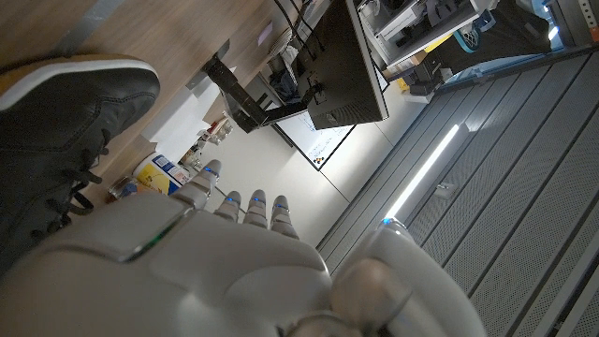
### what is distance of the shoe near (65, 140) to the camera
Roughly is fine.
165 mm

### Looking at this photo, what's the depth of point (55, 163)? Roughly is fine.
161 mm

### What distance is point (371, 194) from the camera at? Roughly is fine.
2326 mm

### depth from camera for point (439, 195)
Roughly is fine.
1648 mm

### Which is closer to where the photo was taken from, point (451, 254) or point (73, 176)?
point (73, 176)

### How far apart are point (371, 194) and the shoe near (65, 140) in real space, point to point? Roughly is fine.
2407 mm

